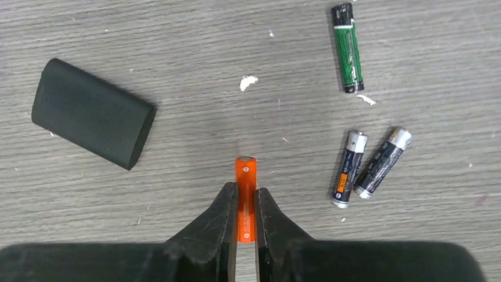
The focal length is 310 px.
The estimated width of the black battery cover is 3.9 cm.
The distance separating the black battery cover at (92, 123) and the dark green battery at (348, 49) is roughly 14.1 cm.
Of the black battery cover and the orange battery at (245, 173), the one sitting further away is the black battery cover.
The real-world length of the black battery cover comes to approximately 6.3 cm.
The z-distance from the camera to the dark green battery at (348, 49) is 15.0 cm.
